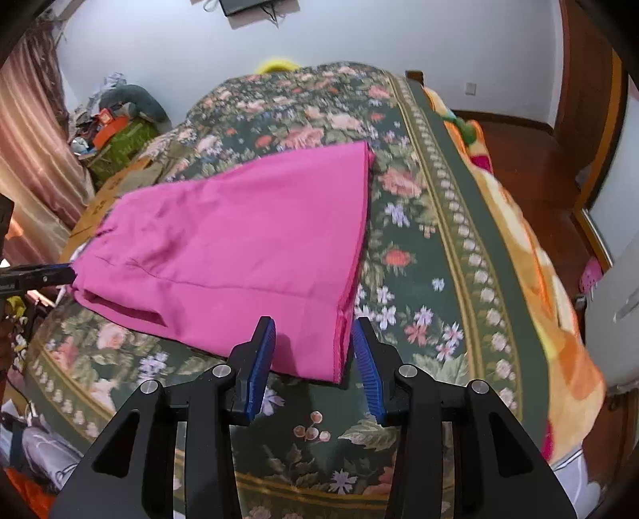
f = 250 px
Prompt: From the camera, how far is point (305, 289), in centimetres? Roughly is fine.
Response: About 16 cm.

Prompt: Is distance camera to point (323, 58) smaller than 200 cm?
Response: Yes.

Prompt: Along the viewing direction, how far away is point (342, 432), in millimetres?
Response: About 107 mm.

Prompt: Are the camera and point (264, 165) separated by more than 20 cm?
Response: Yes.

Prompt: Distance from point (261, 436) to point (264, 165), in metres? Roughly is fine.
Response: About 0.27 m.

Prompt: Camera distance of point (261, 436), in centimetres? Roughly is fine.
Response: About 10 cm.

